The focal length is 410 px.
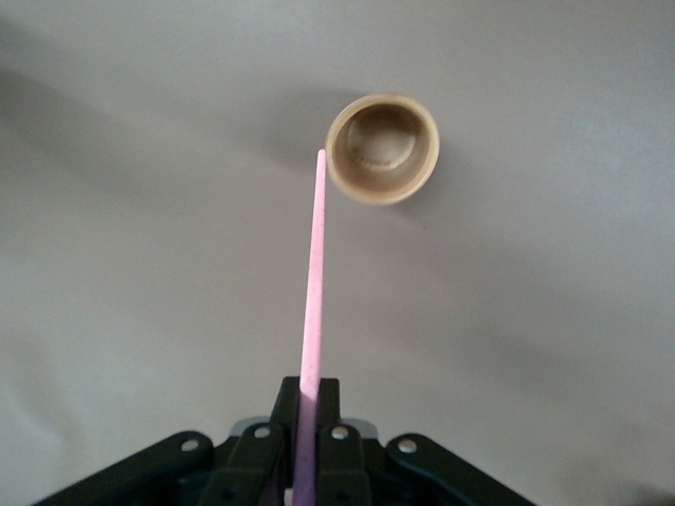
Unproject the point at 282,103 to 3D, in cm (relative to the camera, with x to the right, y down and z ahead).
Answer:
(-5.9, -15.2, 41.1)

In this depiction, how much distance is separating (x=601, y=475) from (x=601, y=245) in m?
0.334

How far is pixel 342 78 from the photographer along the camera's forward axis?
1.304 ft

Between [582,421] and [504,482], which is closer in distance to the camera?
[582,421]

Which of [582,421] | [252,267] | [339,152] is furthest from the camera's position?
[582,421]

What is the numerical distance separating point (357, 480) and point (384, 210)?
0.366 m

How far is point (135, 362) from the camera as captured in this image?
54.5 centimetres

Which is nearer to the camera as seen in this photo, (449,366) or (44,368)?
(449,366)

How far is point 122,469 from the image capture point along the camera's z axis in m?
0.100

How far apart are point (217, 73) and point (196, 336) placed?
31.5 centimetres

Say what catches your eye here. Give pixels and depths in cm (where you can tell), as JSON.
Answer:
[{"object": "wooden cup", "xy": [382, 148], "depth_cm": 40.8}, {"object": "chopstick", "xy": [311, 328]}]

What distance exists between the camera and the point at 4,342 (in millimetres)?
553

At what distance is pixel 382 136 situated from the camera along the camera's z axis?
40.5cm

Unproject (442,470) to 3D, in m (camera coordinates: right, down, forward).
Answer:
(0.025, 0.053, 0.099)

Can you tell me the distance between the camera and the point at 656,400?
493 millimetres

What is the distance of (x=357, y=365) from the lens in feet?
1.687

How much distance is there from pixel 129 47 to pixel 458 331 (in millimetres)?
468

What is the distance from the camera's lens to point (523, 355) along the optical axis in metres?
0.489
